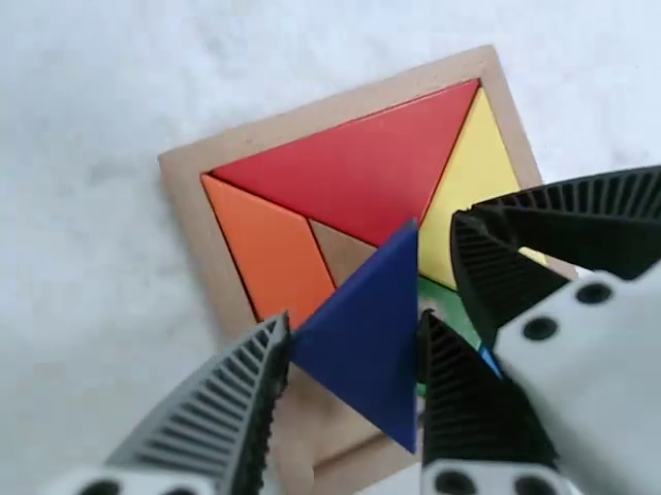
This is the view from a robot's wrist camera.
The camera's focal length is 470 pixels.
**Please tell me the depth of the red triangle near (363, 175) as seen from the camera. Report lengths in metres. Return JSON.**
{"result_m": 0.156}

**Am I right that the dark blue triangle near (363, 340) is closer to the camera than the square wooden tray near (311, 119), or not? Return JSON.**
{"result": true}

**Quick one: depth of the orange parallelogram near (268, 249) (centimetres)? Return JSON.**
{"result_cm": 15.0}

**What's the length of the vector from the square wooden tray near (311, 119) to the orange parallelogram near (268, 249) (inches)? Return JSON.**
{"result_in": 1.8}

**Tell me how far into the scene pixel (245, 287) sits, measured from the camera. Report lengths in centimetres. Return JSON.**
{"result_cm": 15.3}

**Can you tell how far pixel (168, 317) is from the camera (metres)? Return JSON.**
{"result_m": 0.150}

